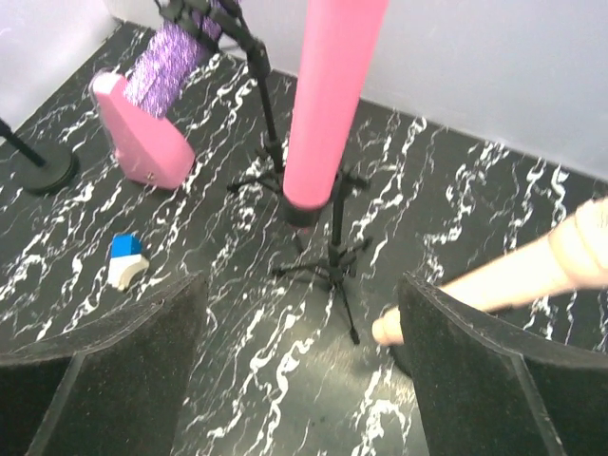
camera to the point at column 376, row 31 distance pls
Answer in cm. 17 cm, roughly.
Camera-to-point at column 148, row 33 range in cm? About 85 cm from the camera.
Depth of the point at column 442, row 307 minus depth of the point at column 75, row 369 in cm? Depth difference is 4 cm.
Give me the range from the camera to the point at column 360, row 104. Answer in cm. About 73 cm from the camera.
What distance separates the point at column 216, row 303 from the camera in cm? 57 cm.
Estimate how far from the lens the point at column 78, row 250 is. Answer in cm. It's about 62 cm away.
